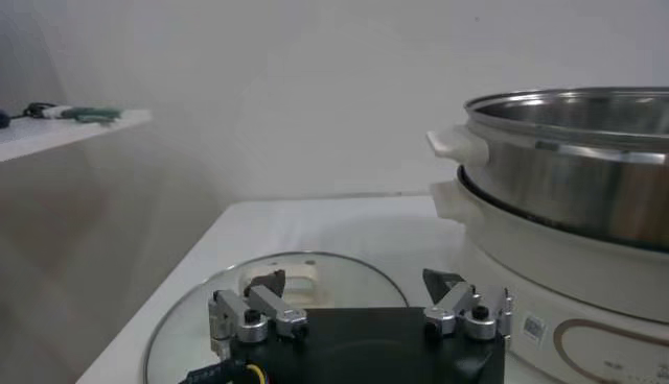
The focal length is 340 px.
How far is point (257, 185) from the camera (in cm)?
72.9
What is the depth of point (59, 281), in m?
0.837
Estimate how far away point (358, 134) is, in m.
0.678
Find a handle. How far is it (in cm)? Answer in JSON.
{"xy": [456, 144], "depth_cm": 30.3}
